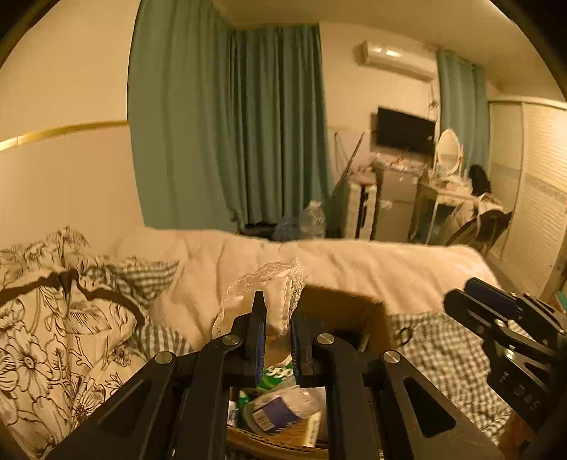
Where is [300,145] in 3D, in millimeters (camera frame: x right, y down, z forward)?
(265, -1012, 2108)

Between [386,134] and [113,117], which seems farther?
[386,134]

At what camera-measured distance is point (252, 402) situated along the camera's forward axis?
8.87 inches

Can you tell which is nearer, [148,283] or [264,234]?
[148,283]

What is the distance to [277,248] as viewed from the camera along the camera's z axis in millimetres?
689

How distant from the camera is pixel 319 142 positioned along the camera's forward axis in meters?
2.05

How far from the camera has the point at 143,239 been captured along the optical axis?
68.5 centimetres

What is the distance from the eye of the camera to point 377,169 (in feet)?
6.19

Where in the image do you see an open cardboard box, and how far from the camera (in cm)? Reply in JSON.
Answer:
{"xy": [347, 311], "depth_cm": 38.2}

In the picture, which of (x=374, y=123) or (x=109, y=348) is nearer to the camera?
(x=109, y=348)

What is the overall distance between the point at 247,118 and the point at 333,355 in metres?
2.42

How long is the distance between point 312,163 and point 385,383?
2.28 metres

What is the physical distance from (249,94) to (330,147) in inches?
41.19

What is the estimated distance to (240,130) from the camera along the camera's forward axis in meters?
2.09

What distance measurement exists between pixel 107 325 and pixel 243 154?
2.26m

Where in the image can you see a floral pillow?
(53,336)

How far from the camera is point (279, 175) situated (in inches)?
90.99

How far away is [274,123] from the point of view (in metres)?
2.06

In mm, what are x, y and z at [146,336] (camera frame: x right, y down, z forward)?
(-232, 170, 318)
